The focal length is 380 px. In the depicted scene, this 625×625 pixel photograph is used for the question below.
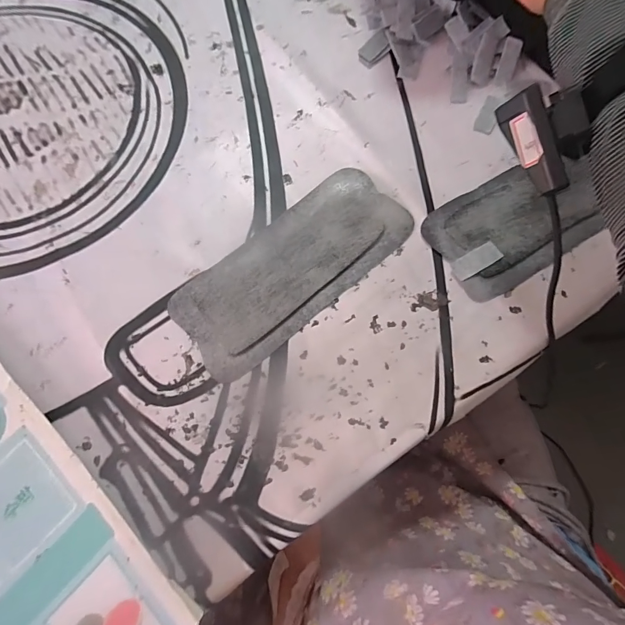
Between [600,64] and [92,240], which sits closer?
[600,64]

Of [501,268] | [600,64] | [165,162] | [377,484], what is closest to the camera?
[600,64]

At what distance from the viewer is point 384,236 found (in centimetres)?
35.7

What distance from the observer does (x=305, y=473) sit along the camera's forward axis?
30.0 centimetres

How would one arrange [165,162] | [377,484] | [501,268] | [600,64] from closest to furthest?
[600,64], [501,268], [165,162], [377,484]

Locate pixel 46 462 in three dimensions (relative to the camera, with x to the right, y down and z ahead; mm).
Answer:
(-205, 116, 291)

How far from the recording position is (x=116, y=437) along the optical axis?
12.06 inches

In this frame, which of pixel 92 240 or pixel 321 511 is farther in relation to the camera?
pixel 92 240

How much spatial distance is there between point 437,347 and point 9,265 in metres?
0.398

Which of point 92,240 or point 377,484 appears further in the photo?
point 377,484

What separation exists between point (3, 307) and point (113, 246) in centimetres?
10.6

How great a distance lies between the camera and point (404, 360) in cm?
32.4

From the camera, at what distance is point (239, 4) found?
439mm

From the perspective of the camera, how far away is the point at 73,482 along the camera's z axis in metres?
0.286

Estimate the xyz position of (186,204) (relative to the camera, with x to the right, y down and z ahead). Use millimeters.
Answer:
(-124, -106, 369)

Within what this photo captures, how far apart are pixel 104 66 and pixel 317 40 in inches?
9.33

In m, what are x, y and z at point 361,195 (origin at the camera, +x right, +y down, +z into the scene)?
(0.047, -0.113, 0.365)

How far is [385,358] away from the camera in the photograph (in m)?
0.325

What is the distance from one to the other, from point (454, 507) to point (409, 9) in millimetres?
541

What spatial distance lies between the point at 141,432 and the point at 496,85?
0.492 metres

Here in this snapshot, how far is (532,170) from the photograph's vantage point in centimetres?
25.4

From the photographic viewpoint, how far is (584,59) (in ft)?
0.776

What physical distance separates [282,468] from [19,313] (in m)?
0.267
